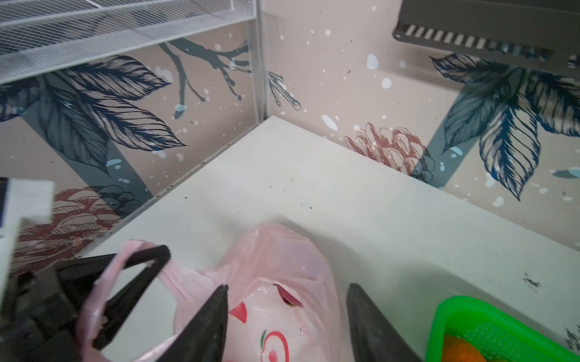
Distance from camera: which is greater, point <455, 310> or point <140, 96>? -> Point <140, 96>
From where this photo was taken, how far away is point <330, 146>? -> 66.7 centimetres
Could you estimate how far point <309, 189> is from the camera? -> 55.1 centimetres
For point <421, 319> and point <331, 211>, whose distance to the camera is larger? -> Point <331, 211>
